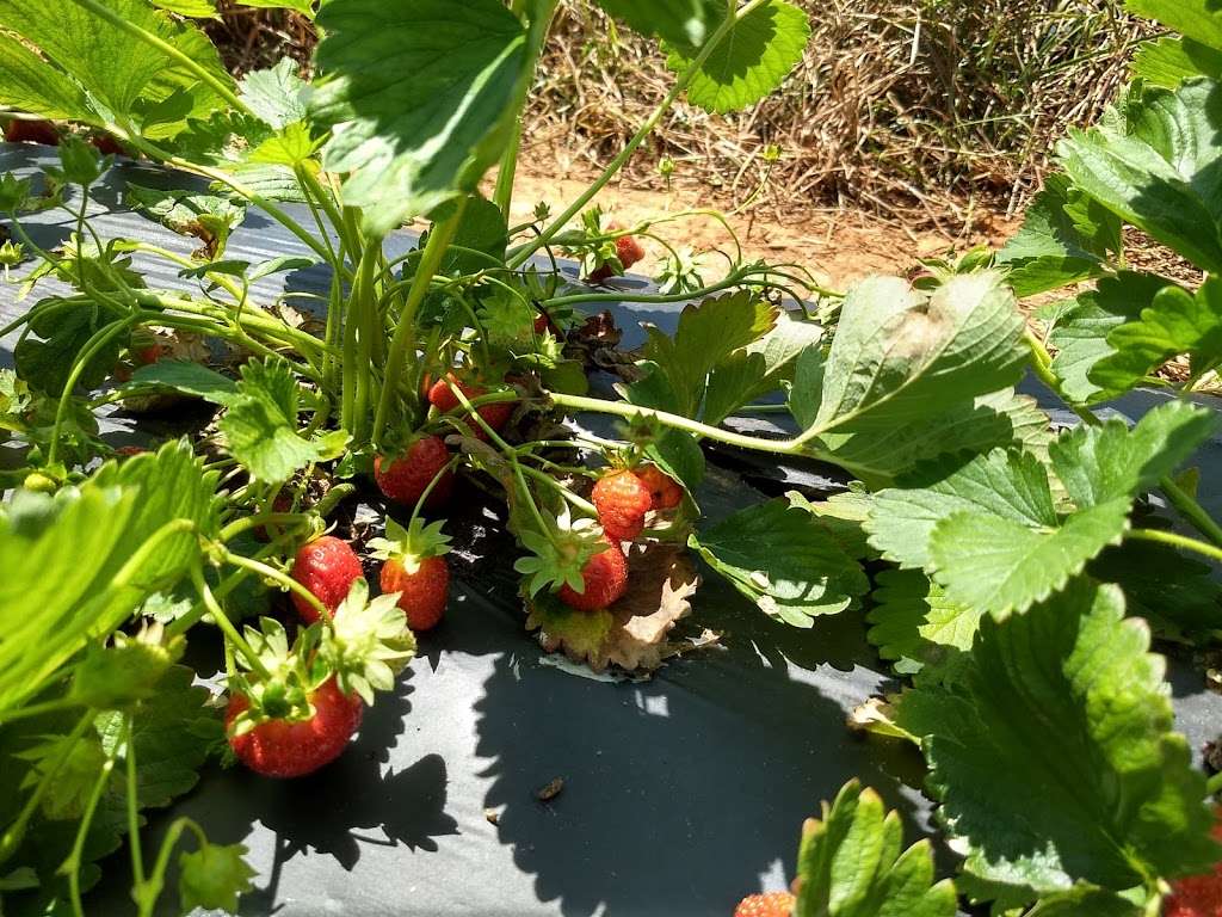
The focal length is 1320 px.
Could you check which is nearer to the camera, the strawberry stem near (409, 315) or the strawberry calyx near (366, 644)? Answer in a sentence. That would be the strawberry calyx.
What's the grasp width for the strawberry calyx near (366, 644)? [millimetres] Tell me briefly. About 30 mm, judging by the image.
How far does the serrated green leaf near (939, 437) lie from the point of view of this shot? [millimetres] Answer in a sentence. I'd say 390 mm.
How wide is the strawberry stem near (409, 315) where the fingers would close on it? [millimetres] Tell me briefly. Around 5 mm, I'd say.
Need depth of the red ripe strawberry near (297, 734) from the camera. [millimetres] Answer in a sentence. That's 343 mm.
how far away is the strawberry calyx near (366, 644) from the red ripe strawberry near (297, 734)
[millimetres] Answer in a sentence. They're about 32 mm apart.
